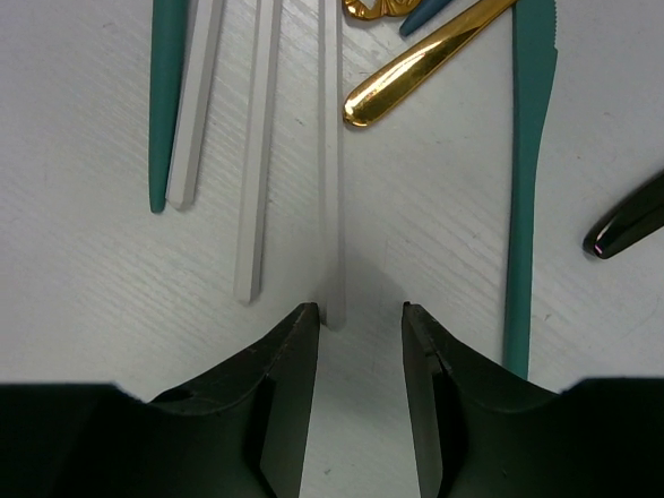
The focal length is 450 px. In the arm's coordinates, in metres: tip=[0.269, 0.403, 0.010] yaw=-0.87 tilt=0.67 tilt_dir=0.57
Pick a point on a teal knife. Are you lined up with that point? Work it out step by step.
Teal knife: pixel (534, 11)
Spot straight below the gripper: (357, 309)
Gap right in the picture ≈ 0.057 m
Gap up in the picture ≈ 0.095 m
Picture right, in the arm's axes = (cos(yaw), sin(yaw)) = (cos(-0.87), sin(-0.87)) = (0.645, -0.764)
Picture up, in the arm's axes = (-sin(yaw), cos(yaw)) = (0.764, 0.645)
Move = gap right * picture right + gap up * picture up = 0.057 * (0.645, -0.764) + 0.095 * (0.764, 0.645) = (0.109, 0.018) m
New position = tip + move = (0.269, 0.403) + (0.109, 0.018) = (0.378, 0.421) m
Distance to move = sqrt(0.109^2 + 0.018^2) = 0.110 m
Lined up (within 0.02 m)? 0.110 >= 0.02, so no
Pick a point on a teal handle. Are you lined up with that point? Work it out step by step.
Teal handle: pixel (172, 53)
Spot straight below the gripper: (357, 309)
Gap right in the picture ≈ -0.054 m
Gap up in the picture ≈ 0.081 m
Picture right, in the arm's axes = (cos(yaw), sin(yaw)) = (cos(-0.87), sin(-0.87)) = (0.645, -0.764)
Picture up, in the arm's axes = (-sin(yaw), cos(yaw)) = (0.764, 0.645)
Move = gap right * picture right + gap up * picture up = -0.054 * (0.645, -0.764) + 0.081 * (0.764, 0.645) = (0.027, 0.094) m
New position = tip + move = (0.269, 0.403) + (0.027, 0.094) = (0.296, 0.497) m
Distance to move = sqrt(0.027^2 + 0.094^2) = 0.098 m
Lined up (within 0.02 m)? 0.098 >= 0.02, so no
